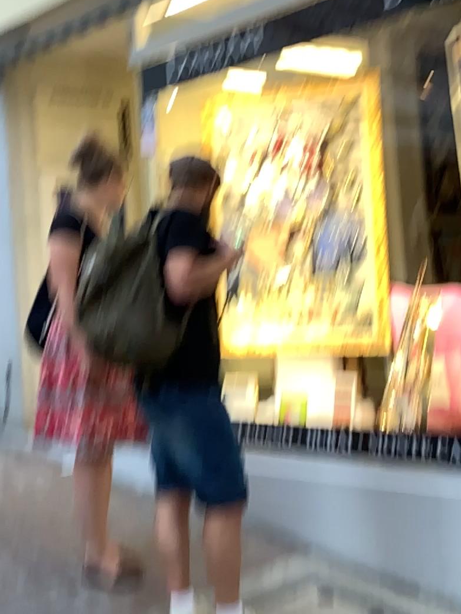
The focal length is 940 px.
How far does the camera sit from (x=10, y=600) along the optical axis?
3374 mm

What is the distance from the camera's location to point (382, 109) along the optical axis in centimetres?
463

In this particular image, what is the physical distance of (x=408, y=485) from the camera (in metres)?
3.72

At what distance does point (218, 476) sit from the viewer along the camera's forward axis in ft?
10.2

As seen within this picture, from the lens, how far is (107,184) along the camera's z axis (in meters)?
3.79

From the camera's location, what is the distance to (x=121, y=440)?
376 centimetres

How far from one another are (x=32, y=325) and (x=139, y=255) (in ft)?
2.77

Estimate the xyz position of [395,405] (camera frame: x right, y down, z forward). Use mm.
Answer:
(774, 460, 4568)

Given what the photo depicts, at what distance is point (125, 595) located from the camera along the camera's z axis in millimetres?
3555

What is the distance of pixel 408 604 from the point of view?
11.1 ft

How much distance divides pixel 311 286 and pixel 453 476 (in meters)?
1.50

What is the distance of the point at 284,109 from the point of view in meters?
4.84

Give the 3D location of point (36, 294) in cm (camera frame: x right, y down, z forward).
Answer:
(-76, -5, 368)

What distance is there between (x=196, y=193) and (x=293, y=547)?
179 cm

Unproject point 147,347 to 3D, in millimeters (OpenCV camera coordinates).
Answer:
(-270, 132, 3072)
